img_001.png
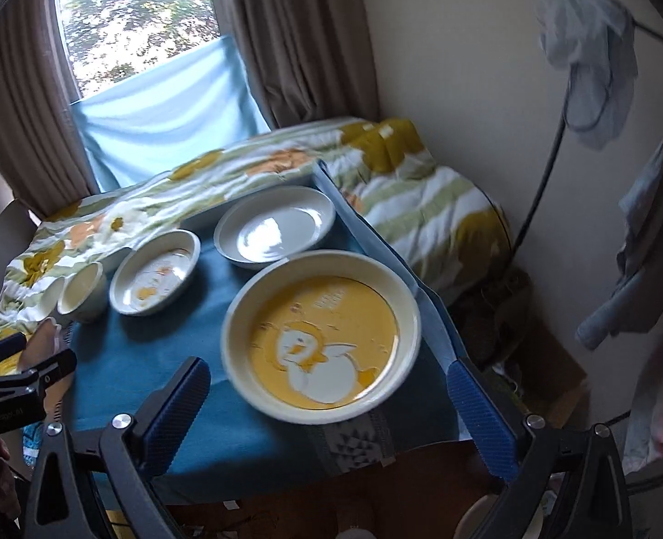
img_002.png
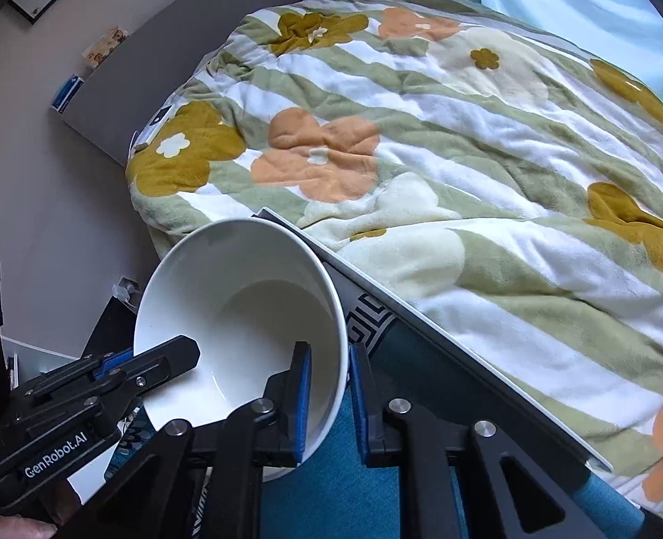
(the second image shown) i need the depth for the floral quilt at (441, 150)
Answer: approximately 40.4 cm
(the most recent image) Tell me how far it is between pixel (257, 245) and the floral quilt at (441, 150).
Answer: approximately 39.0 cm
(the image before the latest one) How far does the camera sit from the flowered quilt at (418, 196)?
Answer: approximately 70.6 cm
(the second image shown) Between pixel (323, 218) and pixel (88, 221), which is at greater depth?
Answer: pixel (88, 221)
